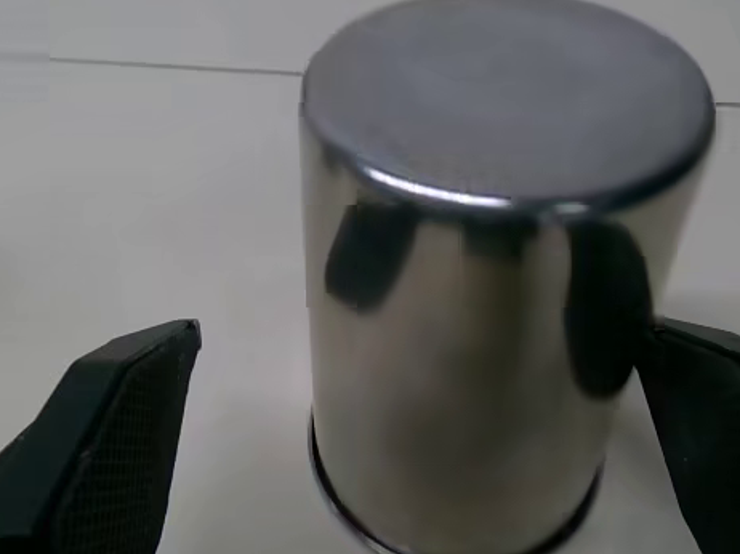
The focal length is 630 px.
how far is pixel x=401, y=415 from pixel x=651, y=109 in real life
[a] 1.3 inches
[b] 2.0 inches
b
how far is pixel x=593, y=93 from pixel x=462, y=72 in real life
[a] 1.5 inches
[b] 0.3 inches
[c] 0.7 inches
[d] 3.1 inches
c
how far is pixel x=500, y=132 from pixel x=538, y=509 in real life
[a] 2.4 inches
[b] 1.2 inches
a
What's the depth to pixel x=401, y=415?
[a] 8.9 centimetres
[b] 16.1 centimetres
a
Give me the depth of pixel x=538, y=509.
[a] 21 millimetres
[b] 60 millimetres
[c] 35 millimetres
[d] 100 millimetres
d
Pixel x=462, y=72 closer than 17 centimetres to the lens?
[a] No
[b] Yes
b
